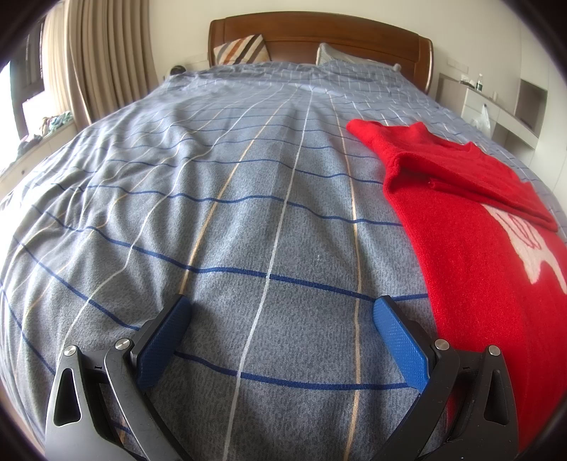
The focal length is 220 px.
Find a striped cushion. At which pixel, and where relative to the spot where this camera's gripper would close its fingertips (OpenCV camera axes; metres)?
(243, 49), offset (-0.268, -1.383, 1.013)

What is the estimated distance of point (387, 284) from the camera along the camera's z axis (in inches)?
3.85

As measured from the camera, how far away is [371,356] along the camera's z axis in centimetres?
7.5

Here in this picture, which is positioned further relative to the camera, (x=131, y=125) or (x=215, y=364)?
(x=131, y=125)

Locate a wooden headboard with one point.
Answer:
[319,39]

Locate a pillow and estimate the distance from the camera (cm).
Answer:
[339, 55], 106.9 cm

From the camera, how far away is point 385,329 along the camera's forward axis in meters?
0.081

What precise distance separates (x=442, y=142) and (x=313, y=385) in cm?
39.6

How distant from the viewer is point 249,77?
31.51 inches

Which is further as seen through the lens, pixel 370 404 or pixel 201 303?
pixel 201 303

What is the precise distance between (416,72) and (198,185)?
1.916 m

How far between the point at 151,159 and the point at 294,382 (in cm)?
24.3

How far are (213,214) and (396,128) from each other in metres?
0.304

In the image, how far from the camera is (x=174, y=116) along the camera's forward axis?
0.293 meters

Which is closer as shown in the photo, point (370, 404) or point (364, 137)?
point (370, 404)

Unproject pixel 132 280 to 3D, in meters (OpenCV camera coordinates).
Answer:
(-0.082, 0.025, 0.100)

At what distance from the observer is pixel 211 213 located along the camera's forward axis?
132 mm

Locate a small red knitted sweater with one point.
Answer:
(471, 248)

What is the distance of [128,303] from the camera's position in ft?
0.292

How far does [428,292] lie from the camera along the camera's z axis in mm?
93

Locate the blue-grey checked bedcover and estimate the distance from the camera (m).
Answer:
(247, 199), 0.137 m

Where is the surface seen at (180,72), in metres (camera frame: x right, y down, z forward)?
(-0.852, -1.392, 1.332)
